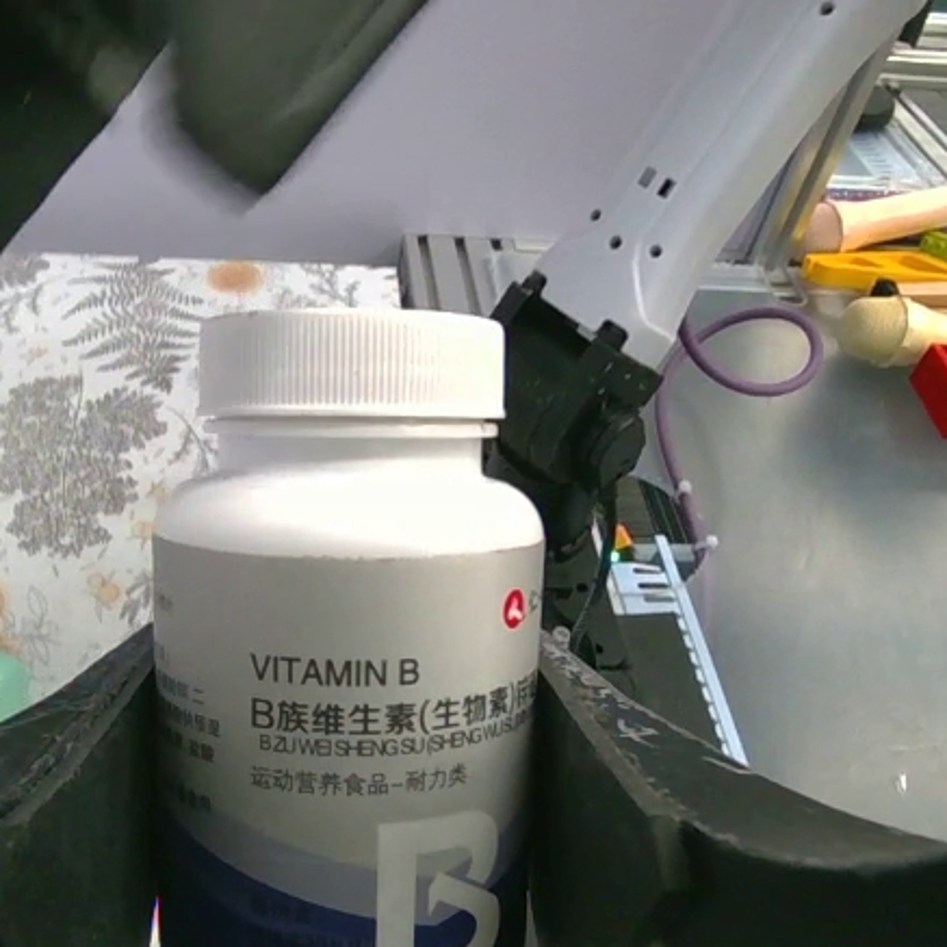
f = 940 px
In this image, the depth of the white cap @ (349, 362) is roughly 0.102m.
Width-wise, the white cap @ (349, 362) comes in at 0.012m.
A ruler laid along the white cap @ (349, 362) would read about 0.036m.
